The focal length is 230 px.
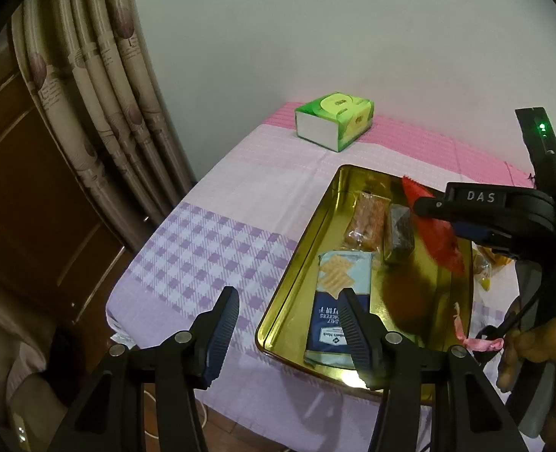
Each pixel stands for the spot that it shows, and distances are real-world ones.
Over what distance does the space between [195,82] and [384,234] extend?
2.343 feet

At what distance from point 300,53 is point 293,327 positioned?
54.5 cm

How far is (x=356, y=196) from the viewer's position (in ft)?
0.956

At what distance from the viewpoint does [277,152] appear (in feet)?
1.293

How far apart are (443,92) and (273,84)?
1.354 feet

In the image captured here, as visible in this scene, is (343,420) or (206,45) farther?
(206,45)

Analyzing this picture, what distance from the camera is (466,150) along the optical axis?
367 millimetres

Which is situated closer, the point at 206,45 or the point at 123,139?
the point at 206,45

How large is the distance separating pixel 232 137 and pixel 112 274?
82.6 cm

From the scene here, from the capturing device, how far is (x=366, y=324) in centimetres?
8.0

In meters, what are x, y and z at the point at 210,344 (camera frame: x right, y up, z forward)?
(-0.024, -0.040, 0.071)

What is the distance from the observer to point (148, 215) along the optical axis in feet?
2.843

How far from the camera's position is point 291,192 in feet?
1.071

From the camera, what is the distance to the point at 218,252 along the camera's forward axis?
27.7 cm

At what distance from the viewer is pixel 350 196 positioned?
0.986 ft

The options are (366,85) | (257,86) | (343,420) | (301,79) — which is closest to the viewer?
(343,420)

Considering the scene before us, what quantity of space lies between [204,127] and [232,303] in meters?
0.804

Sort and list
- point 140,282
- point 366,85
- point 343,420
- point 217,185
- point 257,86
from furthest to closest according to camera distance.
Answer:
point 257,86 → point 366,85 → point 217,185 → point 140,282 → point 343,420

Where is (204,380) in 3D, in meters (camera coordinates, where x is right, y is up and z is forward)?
(-0.024, -0.049, 0.060)

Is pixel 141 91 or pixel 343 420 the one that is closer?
pixel 343 420

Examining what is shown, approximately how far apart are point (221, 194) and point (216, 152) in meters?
0.570

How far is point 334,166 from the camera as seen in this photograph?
356 mm

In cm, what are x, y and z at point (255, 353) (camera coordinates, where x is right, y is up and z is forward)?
(-2.3, -12.0, 19.9)
